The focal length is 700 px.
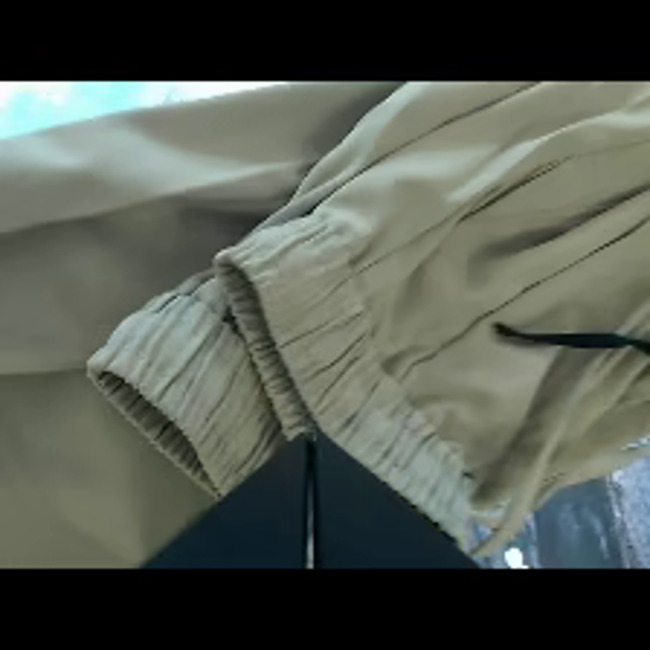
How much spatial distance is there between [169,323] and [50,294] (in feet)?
0.20

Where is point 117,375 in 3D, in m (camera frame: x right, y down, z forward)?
(-0.075, 0.016, 0.280)

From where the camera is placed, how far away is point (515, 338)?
0.35 metres

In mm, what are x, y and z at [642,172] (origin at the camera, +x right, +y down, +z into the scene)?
(186, -90, 381)

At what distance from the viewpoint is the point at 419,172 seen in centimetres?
32.7

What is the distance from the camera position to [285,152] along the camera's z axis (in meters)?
0.34

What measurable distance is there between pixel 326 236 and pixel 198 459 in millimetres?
109

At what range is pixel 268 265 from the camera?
28.3 cm

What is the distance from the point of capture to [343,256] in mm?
300

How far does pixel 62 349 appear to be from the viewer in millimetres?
304

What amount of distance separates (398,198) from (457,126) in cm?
5.9

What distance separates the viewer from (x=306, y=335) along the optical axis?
11.57 inches

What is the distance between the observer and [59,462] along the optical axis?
11.87 inches

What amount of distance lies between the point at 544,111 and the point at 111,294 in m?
0.24

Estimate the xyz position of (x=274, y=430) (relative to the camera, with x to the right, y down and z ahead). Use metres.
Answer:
(-0.013, 0.042, 0.306)

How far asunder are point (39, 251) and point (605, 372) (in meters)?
0.28

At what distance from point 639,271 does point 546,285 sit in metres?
0.06

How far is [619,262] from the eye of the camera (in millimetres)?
370
